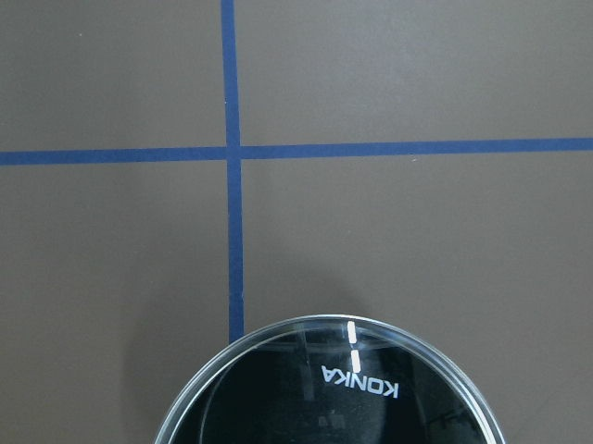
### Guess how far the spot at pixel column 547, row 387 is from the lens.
Roughly 29.9 cm

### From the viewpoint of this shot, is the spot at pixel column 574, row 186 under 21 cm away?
No

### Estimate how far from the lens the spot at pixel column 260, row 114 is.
Roughly 32.0 cm

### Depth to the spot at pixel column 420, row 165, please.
Roughly 31.8 cm

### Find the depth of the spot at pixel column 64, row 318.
Roughly 29.4 cm

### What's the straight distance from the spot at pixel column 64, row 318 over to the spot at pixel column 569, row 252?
Roughly 36.2 cm

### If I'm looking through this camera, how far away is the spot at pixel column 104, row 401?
Roughly 28.8 cm

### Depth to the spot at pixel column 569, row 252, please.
Roughly 31.3 cm

